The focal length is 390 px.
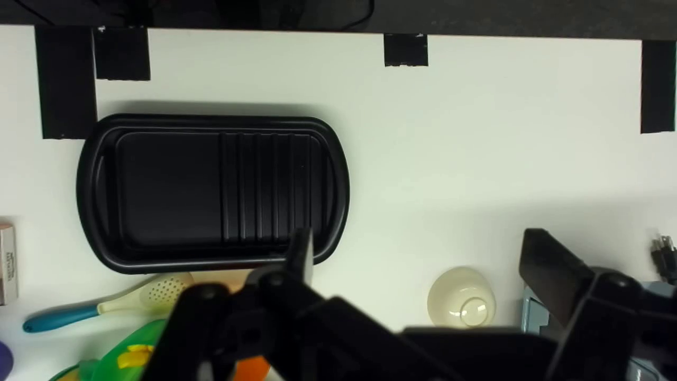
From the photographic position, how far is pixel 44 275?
389 mm

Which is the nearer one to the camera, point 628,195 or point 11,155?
point 11,155

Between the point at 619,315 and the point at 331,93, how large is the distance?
0.358 m

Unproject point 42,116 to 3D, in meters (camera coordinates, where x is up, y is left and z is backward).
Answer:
(0.072, 0.285, -0.373)

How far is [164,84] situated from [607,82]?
19.80 inches

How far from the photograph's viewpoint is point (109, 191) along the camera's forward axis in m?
0.377

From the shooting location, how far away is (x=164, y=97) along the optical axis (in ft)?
1.275

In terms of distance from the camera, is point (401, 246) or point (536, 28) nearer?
point (401, 246)

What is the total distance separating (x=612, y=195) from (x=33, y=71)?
0.653 metres

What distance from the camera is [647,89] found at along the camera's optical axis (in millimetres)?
476

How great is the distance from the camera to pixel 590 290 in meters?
0.109

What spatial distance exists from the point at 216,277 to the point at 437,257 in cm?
25.1

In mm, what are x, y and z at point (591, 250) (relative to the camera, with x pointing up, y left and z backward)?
(-74, -317, -490)

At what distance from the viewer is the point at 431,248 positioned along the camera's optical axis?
0.454m

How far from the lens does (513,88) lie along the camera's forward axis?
17.62 inches

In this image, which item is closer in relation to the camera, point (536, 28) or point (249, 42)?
point (249, 42)

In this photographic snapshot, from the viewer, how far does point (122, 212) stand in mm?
389
